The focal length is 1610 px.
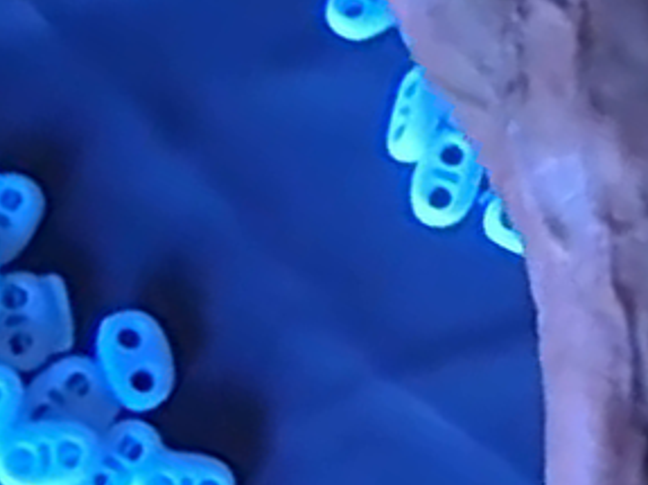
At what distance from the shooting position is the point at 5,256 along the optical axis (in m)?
0.374

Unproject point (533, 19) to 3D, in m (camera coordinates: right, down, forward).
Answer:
(0.036, -0.038, 0.273)

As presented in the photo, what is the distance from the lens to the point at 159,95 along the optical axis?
1.248ft

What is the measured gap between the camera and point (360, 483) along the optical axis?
0.370 m

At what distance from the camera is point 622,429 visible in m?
0.266

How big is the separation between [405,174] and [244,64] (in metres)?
0.046

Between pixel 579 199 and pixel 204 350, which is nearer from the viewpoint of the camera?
pixel 579 199

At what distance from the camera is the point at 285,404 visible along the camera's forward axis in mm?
370

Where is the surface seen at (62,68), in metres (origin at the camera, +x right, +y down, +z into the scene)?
(-0.060, -0.041, 0.382)

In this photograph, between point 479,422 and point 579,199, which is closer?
point 579,199

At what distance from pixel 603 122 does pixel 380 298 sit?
0.115m

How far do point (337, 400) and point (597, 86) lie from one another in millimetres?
129

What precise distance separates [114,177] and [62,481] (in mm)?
70

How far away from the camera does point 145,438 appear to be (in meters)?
0.366

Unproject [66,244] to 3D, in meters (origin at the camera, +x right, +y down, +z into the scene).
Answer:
(-0.058, 0.000, 0.377)

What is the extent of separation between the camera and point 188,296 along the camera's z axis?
0.373 meters

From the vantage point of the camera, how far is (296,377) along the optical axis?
37.1 cm

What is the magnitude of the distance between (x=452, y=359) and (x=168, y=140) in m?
0.083

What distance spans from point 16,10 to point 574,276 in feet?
0.565

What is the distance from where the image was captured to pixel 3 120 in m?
0.381
